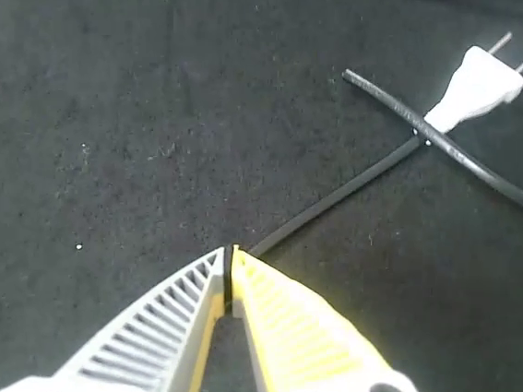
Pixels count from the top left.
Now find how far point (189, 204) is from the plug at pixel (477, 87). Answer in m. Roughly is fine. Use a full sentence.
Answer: In the real scene, the plug at pixel (477, 87) and point (189, 204) are separated by 0.12m, point to point.
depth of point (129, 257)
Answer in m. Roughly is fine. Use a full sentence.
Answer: From the viewpoint of this photo, point (129, 257) is 0.18m away.
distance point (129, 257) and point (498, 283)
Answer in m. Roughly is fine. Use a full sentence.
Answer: The distance of point (129, 257) from point (498, 283) is about 0.14m.
